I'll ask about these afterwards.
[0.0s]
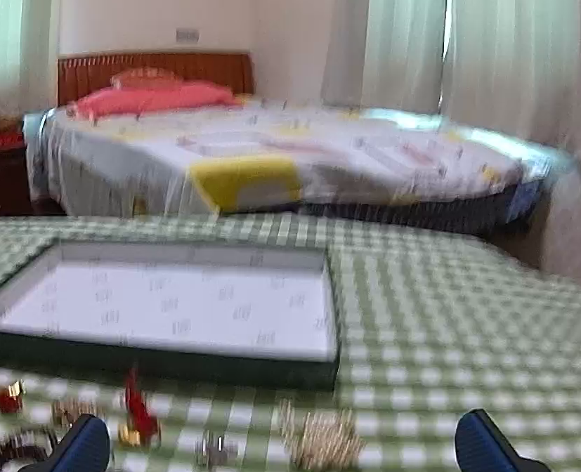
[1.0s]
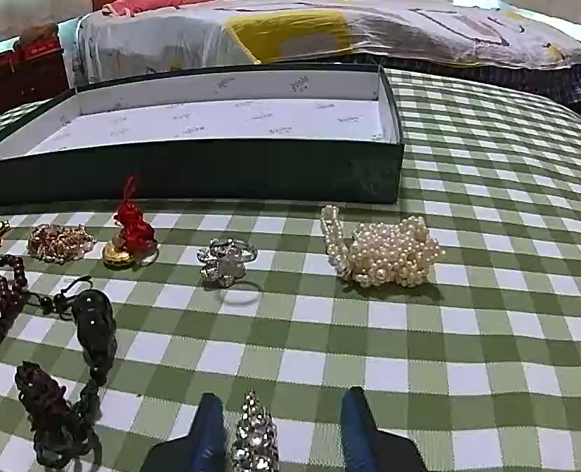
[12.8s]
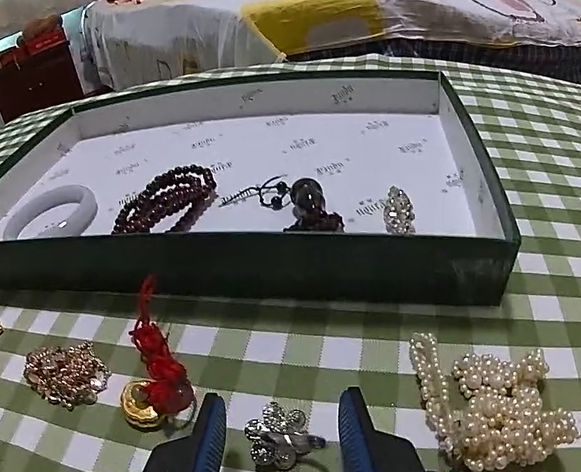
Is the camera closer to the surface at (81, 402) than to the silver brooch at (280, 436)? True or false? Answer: false
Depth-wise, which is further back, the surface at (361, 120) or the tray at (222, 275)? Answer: the surface at (361, 120)
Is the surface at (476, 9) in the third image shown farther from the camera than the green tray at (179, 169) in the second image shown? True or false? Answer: true
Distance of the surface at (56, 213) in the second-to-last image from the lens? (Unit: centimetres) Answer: 25 centimetres
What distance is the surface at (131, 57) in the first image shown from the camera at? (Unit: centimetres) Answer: 248 centimetres
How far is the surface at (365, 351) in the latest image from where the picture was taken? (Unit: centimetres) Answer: 15 centimetres
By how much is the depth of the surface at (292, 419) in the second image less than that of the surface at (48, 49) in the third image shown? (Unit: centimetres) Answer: 163 centimetres
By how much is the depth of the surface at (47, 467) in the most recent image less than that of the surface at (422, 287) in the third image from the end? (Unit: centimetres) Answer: 35 centimetres
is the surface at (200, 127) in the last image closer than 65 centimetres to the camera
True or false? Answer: true
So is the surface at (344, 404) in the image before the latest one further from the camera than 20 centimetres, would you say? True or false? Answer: false
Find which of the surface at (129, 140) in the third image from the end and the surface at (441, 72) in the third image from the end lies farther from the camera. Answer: the surface at (441, 72) in the third image from the end
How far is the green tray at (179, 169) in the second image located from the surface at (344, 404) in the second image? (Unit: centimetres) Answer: 17 centimetres
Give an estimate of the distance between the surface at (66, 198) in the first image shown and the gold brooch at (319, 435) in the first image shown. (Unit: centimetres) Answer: 172 centimetres
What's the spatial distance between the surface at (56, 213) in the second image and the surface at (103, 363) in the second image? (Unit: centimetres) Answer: 15 centimetres
